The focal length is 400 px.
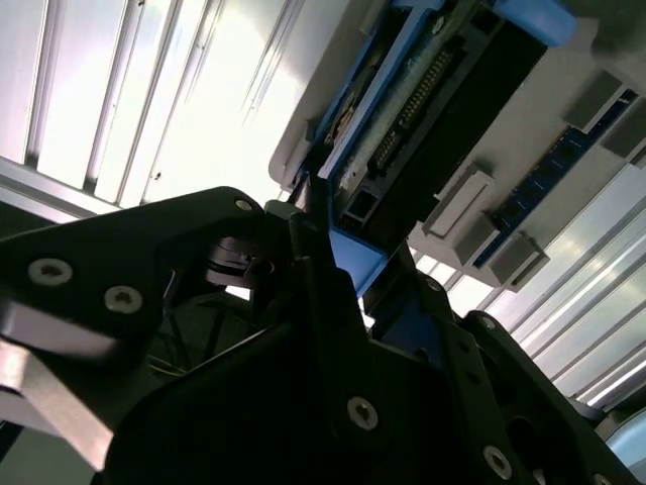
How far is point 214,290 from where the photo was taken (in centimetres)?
10.9

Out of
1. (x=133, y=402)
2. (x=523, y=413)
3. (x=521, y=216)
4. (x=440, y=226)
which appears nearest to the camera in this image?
(x=133, y=402)

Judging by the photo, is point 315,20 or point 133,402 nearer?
point 133,402

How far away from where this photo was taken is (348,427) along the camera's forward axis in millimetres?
62

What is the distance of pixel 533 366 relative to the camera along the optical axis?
0.11 meters

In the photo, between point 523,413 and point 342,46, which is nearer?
point 523,413

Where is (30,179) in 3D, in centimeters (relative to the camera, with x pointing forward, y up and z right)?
(28.0, 4.3, -20.6)

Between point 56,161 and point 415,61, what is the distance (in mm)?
262

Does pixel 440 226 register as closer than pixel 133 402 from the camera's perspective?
No

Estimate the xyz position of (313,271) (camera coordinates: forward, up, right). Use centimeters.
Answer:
(9.5, -0.7, -0.2)

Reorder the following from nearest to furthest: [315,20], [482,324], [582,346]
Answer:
[482,324], [315,20], [582,346]

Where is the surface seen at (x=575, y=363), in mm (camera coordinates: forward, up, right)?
(372, -116, 239)

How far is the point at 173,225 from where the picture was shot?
9.1 centimetres

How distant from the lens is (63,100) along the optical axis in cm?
25.3

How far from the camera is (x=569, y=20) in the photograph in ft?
0.30

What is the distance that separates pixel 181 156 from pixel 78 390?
0.765 ft

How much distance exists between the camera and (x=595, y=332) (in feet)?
1.16

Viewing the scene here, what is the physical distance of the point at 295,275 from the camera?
9.6 centimetres

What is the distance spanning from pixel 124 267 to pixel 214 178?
0.707 feet

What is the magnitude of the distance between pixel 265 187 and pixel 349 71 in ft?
0.33

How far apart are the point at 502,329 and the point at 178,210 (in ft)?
0.33

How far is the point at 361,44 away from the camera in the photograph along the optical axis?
0.756 ft

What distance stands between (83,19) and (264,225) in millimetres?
210
